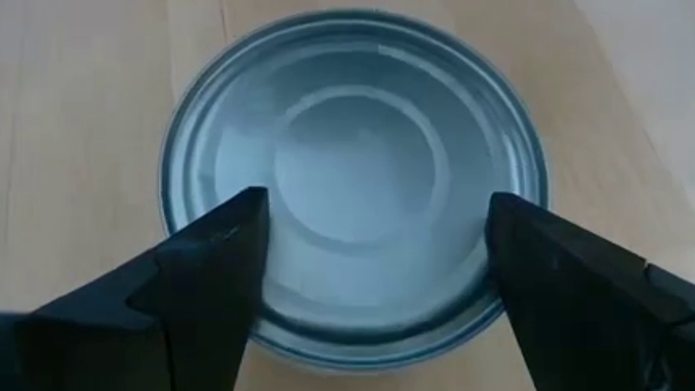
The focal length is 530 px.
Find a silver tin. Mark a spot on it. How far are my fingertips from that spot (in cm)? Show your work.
Where the fingertips would meet: at (379, 217), depth ≈ 11.0 cm
Silver tin: at (353, 185), depth ≈ 11.7 cm
Forward = object depth − fingertip depth = 11.7 − 11.0 = 0.7 cm
Right of the fingertips ≈ -0.5 cm
Down from the fingertips ≈ -0.6 cm
Straight-line distance = √(forward² + right² + down²) = √(0.7² + (-0.5)² + (-0.6)²) = 1.0 cm
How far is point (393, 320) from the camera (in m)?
0.10
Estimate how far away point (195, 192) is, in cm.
11.4
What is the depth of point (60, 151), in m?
0.15
